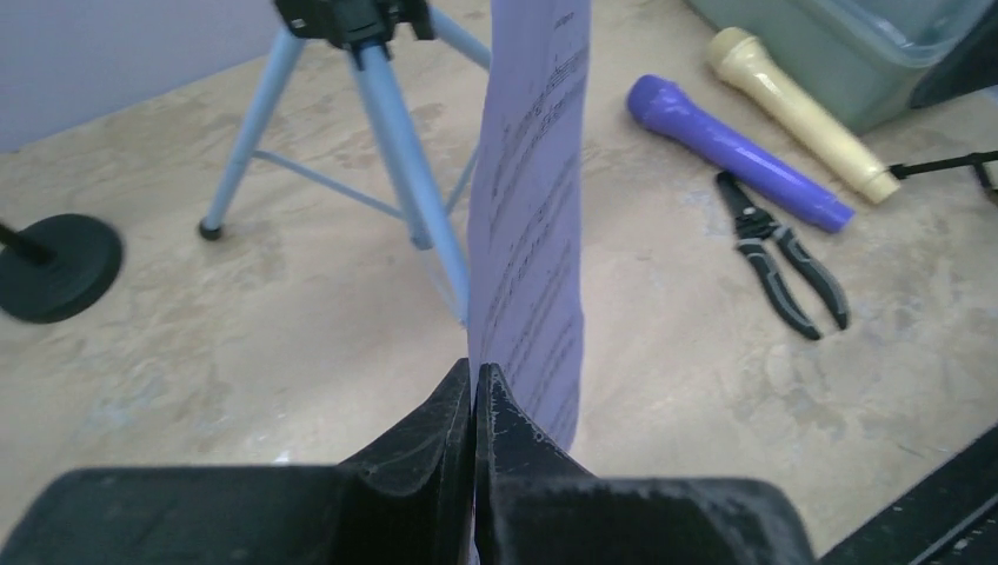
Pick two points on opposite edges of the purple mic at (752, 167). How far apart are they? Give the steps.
True span ≈ 23.2 cm
Edge pixels: (632, 87), (842, 227)
Apparent span = √((842 − 632)² + (227 − 87)²) = 252 px
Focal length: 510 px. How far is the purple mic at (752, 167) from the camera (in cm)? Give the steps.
Distance from the camera = focal length × true span ÷ apparent span = 510 × 23.2 ÷ 252 = 47.0 cm
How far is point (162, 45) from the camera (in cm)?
53.6
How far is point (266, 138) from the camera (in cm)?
53.5
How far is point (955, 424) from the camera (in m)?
0.39
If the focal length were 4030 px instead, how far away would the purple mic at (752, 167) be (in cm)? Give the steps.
Distance from the camera = focal length × true span ÷ apparent span = 4030 × 23.2 ÷ 252 = 371.0 cm
